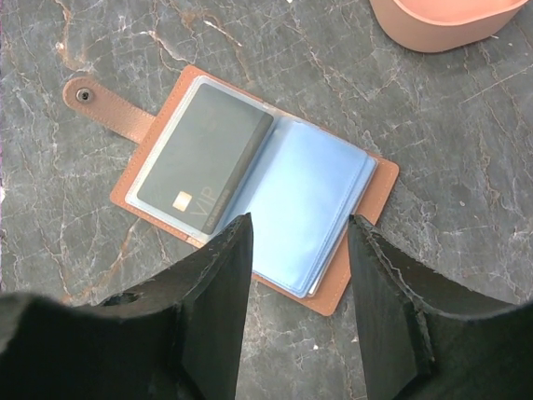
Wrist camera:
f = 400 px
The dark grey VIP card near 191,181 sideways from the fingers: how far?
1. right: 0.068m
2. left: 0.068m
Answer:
2.
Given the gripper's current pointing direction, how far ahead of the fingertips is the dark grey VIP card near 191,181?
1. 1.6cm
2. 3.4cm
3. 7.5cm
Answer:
3.
